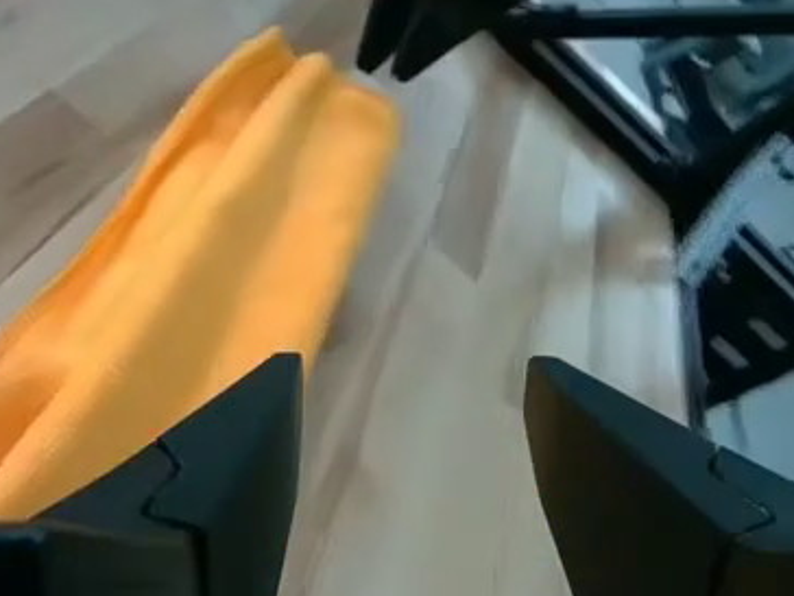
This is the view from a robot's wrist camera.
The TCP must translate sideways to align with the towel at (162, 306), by 8.0 cm to the left.
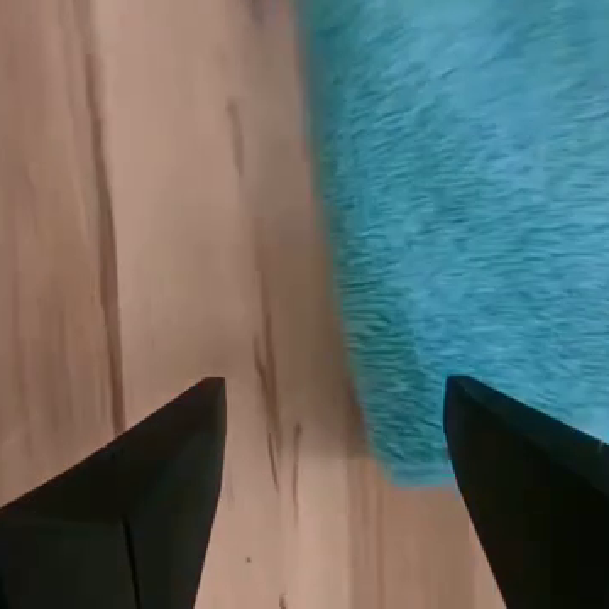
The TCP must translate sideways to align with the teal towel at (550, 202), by 5.3 cm to the right.
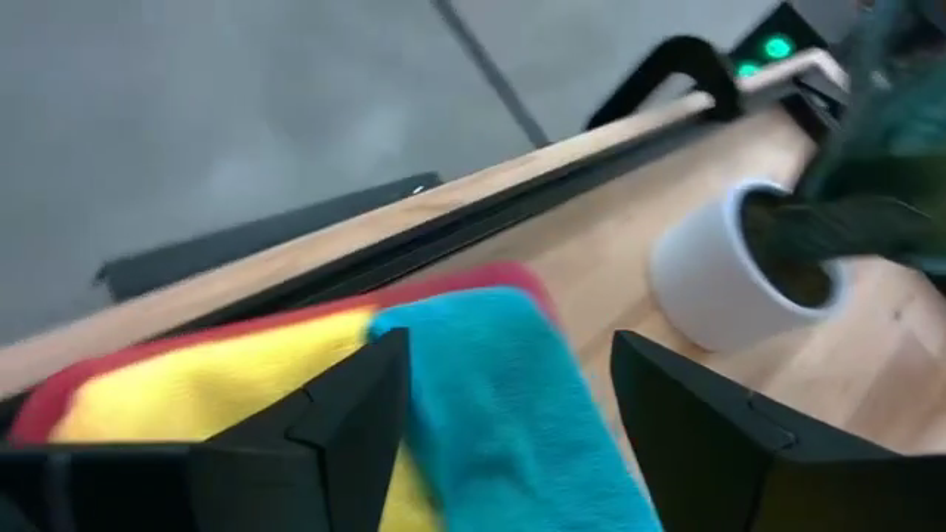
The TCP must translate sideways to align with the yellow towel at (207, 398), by 9.5 cm to the left.
